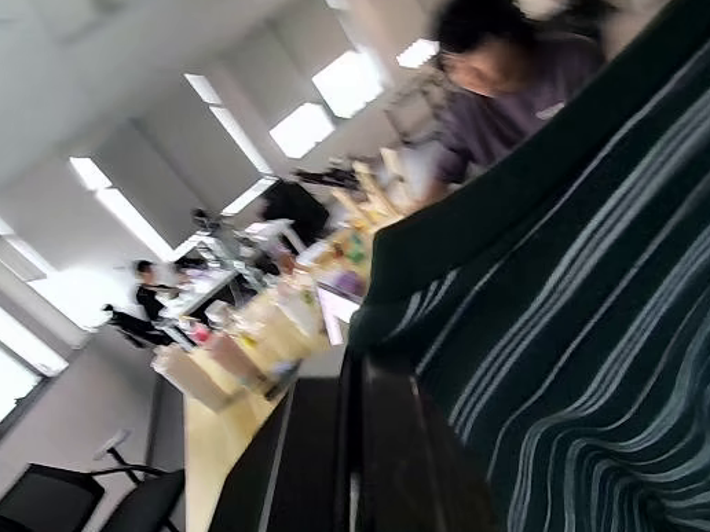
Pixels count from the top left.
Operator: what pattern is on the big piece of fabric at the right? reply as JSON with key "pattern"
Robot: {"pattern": "stripes"}
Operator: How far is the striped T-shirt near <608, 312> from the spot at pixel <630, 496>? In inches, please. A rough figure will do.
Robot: approximately 4 inches
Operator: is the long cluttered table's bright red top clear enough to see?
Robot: It's pale yellow, not red.
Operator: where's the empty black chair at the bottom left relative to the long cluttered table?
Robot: The chair is next to the table, on its left side in the picture.
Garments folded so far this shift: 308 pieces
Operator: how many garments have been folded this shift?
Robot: 308 pieces
